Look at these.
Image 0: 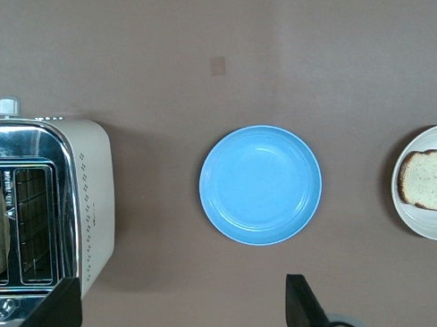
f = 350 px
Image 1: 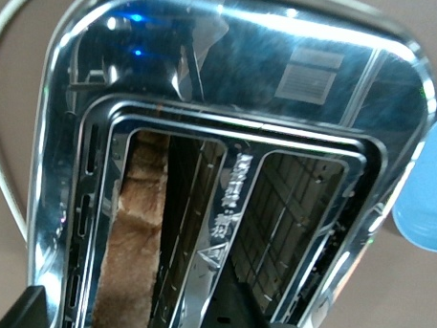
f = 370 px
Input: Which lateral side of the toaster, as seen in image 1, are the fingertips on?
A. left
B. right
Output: A
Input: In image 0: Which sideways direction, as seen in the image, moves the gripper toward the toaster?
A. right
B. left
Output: B
